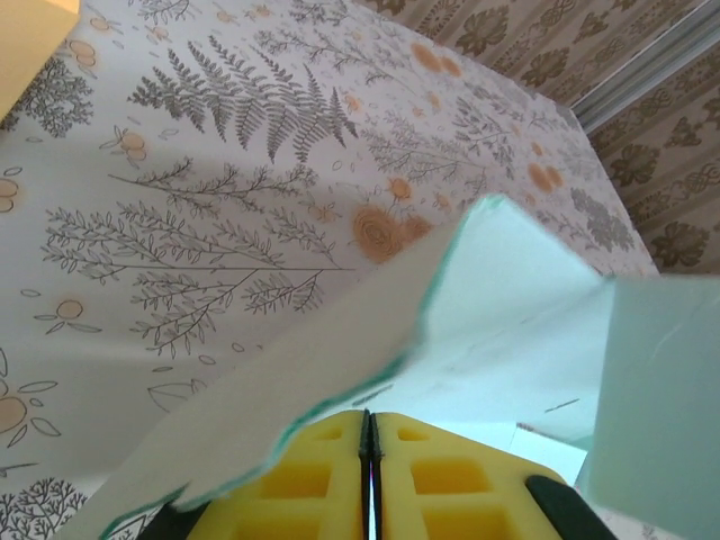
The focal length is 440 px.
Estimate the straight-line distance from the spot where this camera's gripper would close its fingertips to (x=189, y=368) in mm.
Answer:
123

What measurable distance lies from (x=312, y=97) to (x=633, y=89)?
0.584 m

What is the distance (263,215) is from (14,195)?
112 mm

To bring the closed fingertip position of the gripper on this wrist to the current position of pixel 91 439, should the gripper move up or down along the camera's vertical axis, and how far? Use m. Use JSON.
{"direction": "down", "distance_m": 0.027}

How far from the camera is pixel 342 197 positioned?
29.2 cm

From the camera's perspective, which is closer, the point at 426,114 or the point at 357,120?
the point at 357,120

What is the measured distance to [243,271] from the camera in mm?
226

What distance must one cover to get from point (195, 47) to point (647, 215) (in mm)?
657

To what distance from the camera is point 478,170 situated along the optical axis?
418 millimetres

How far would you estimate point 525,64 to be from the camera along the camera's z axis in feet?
1.996

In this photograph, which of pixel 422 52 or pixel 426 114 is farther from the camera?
pixel 422 52

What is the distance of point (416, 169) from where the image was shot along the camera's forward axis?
14.13 inches

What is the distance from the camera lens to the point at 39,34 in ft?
0.675

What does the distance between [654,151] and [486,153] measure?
0.379 m

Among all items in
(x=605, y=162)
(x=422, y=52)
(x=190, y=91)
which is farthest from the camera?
(x=605, y=162)

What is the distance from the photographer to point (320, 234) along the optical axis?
26.7 cm

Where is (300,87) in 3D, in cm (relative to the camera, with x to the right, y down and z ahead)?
(-4.6, -13.4, 32.0)

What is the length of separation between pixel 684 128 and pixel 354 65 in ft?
1.729

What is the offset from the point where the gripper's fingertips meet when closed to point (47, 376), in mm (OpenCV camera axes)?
(-118, 5, 66)

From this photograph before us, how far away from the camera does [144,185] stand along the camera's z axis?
0.215 metres

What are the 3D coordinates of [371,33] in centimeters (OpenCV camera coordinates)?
(0.8, -22.9, 42.0)

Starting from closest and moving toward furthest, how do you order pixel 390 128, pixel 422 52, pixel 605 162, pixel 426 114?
pixel 390 128
pixel 426 114
pixel 422 52
pixel 605 162

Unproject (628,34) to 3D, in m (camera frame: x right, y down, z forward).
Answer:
(0.366, -0.327, 0.600)

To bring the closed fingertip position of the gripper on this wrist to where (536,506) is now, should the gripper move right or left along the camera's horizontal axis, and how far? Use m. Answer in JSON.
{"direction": "right", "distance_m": 0.020}

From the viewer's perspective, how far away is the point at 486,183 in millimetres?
415

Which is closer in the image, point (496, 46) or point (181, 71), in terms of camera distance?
point (181, 71)

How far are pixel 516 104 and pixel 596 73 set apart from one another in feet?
0.691
